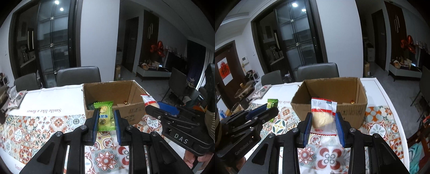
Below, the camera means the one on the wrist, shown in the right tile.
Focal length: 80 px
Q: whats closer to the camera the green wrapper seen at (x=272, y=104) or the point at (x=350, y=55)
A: the green wrapper seen at (x=272, y=104)
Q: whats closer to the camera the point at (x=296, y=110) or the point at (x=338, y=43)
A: the point at (x=296, y=110)
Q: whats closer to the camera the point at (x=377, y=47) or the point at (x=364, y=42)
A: the point at (x=377, y=47)
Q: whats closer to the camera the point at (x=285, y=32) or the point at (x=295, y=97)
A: the point at (x=295, y=97)
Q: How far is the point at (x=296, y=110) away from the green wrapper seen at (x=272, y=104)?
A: 5.1 inches
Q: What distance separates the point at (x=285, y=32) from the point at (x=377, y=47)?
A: 118.9 inches
